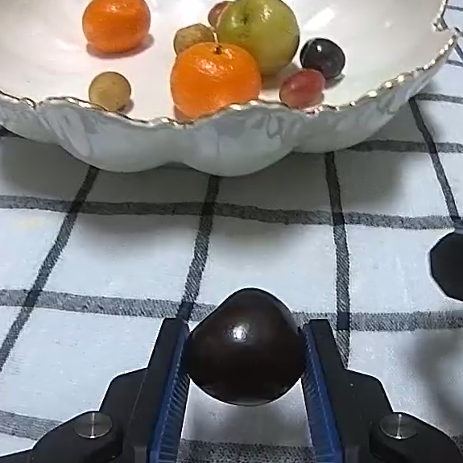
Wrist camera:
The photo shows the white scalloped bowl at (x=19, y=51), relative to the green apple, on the left.
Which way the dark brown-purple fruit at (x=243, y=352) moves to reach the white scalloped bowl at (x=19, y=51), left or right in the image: left.
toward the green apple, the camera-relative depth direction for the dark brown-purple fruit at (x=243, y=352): farther
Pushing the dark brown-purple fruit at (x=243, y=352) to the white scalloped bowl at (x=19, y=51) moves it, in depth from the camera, farther
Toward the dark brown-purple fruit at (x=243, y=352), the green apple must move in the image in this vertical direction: down.
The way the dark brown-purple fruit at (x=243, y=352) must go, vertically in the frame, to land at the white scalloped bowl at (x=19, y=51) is up.
